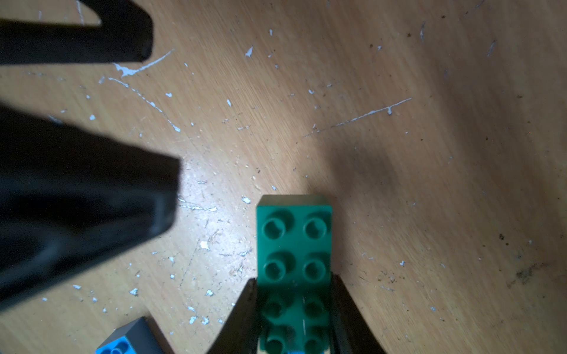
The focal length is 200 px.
**Question:** Tell me the up/down offset of the green brick at (294, 223) relative to the end effector's line of sight in the wrist image.
**Answer:** 3.7 cm up.

**Question:** How far laterally do the gripper fingers have to travel to be aligned with the green brick at (294, 223)?
**Answer:** 0.3 cm right.

